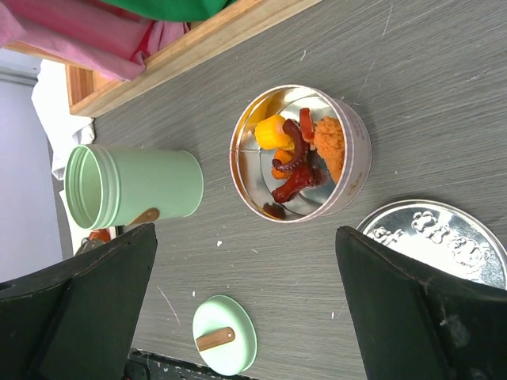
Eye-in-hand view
(1) On which side, left or right, of the fingers is the silver lid?
Solution: From what I can see, right.
(2) On which side, left or right, of the fingers is the food near (328, 140)?
Solution: From what I can see, right.
(3) By how much, and which way, is the round tin near (250, 161) off to the side of the gripper?
Solution: 0.4 cm right, roughly.
